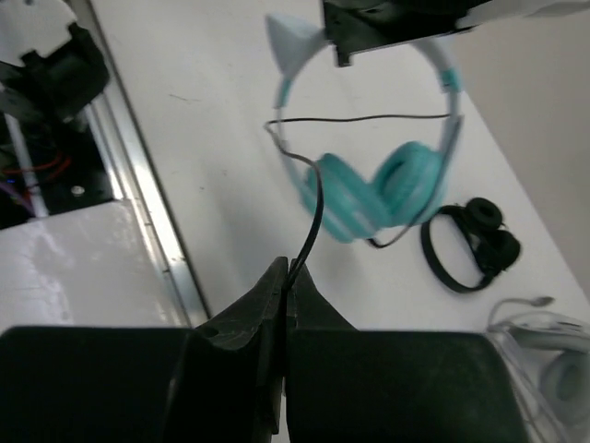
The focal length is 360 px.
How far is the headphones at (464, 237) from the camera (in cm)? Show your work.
Actual size ≈ 14.4 cm
Opposite edges: (445, 206), (491, 282)
Size in the image = √((491 − 445)² + (282 − 206)²) = 89 px
Distance = focal length × actual size ÷ size in the image = 360 × 14.4 ÷ 89 = 58.2 cm
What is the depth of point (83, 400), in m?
0.030
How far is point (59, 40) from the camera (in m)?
0.303
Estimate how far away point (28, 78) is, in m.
0.297
